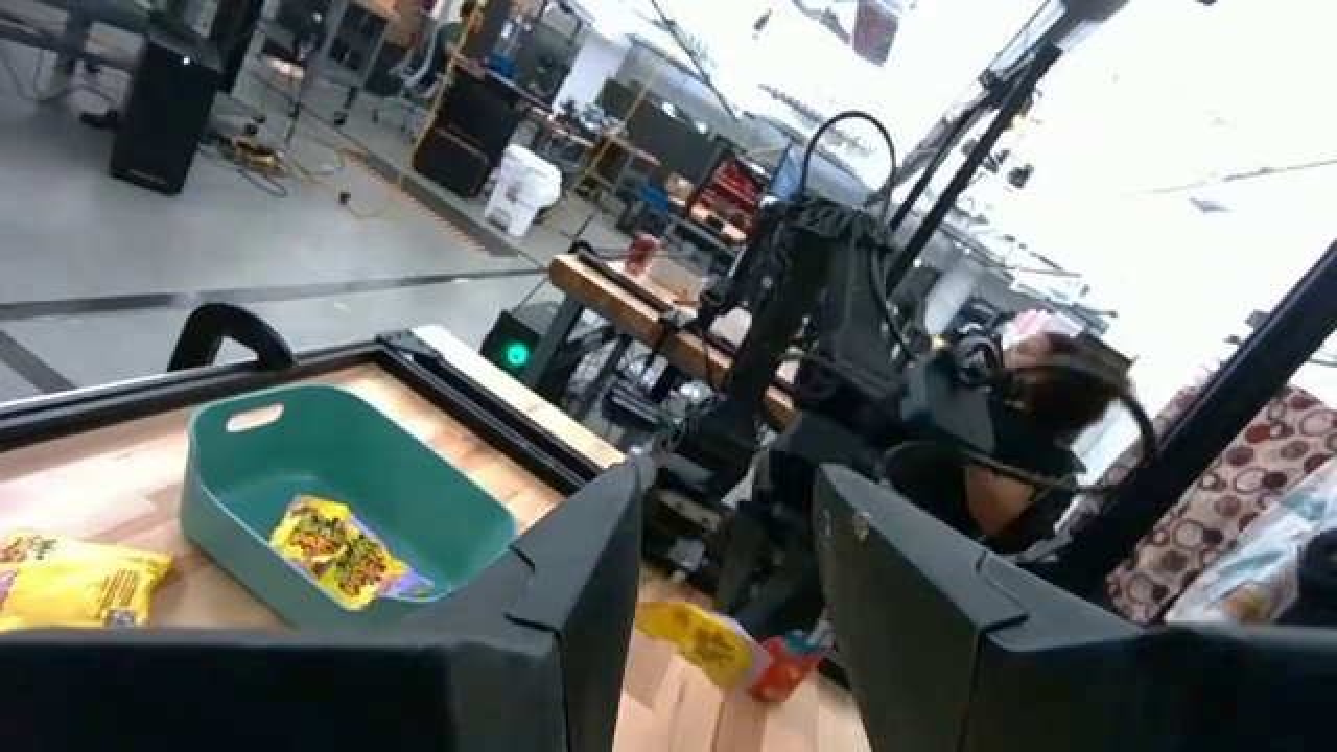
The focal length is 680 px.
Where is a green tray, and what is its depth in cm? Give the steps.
Pixel: (326, 450)
Edges: (257, 596), (396, 424)
Apparent span = √((396 - 257)² + (596 - 424)²) = 221 px
Physical span ≈ 15.8 cm
Distance = focal length · physical span / apparent span = 680 · 15.8 / 221 = 48.6 cm
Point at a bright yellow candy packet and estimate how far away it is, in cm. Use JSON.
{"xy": [76, 583], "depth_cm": 36.1}
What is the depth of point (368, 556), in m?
0.467
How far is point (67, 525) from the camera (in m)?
0.402
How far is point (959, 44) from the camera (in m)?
4.667
